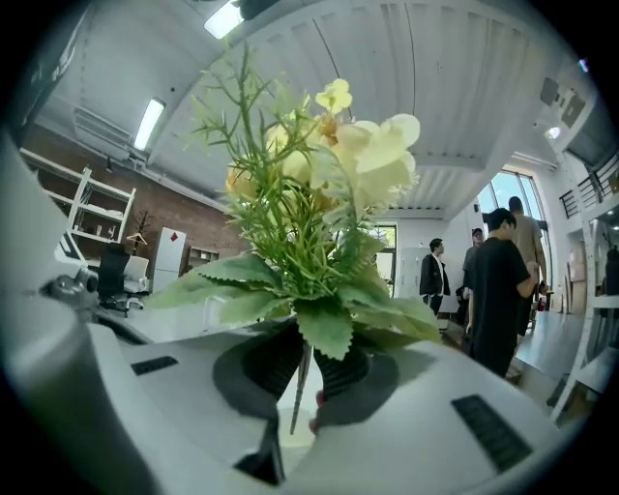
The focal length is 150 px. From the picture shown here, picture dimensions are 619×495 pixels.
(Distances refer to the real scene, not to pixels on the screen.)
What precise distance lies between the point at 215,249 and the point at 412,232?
5268mm

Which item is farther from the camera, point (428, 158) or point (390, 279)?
point (390, 279)

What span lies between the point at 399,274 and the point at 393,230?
131.4cm

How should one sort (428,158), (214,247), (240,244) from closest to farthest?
(428,158)
(214,247)
(240,244)

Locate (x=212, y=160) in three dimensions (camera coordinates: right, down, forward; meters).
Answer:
(-1.828, -1.610, 2.216)

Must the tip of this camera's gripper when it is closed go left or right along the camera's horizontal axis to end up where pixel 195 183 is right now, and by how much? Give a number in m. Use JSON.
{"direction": "left", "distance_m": 2.874}

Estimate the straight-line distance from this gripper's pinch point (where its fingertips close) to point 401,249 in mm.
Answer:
3186

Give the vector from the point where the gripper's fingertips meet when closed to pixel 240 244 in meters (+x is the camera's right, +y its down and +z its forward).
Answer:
(-2.277, -0.100, 4.446)

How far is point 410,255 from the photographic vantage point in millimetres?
2585

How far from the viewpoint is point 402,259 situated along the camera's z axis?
8.652 feet

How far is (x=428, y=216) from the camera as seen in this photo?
2943 mm

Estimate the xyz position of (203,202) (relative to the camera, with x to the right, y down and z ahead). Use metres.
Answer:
(-2.683, -1.091, 3.149)

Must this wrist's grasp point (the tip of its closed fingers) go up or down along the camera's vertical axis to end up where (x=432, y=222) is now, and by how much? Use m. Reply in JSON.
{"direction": "up", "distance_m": 0.609}

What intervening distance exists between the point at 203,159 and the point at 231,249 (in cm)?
278.2

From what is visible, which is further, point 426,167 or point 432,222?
point 432,222

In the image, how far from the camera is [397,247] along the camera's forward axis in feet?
10.547

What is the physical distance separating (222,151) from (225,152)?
5.3 centimetres

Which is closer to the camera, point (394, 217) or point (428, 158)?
point (428, 158)

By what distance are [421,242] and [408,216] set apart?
0.703m

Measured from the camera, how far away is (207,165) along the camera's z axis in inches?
93.04

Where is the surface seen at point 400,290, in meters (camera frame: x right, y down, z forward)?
(1.796, 0.887, 2.540)

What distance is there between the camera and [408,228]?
125.28 inches

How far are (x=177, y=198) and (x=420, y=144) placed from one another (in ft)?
15.916

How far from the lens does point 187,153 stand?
195.7 centimetres

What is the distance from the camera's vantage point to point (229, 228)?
4.179m

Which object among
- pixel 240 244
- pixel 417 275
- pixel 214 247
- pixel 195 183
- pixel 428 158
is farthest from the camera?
pixel 240 244

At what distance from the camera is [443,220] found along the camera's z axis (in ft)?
9.229
